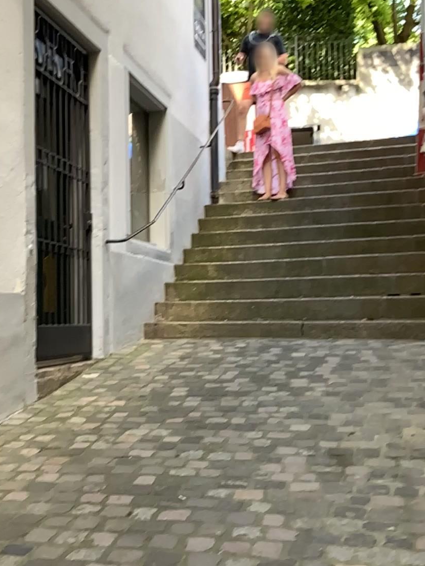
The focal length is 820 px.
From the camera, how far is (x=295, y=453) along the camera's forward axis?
127 inches

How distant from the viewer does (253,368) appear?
4895 millimetres

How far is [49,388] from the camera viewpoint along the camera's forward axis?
4777mm

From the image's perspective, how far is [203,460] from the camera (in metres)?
3.19

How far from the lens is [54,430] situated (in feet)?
12.3

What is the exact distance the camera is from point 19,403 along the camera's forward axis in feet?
13.6

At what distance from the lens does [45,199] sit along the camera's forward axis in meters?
4.91

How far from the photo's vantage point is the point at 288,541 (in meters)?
2.42

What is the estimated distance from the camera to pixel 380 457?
3.14m
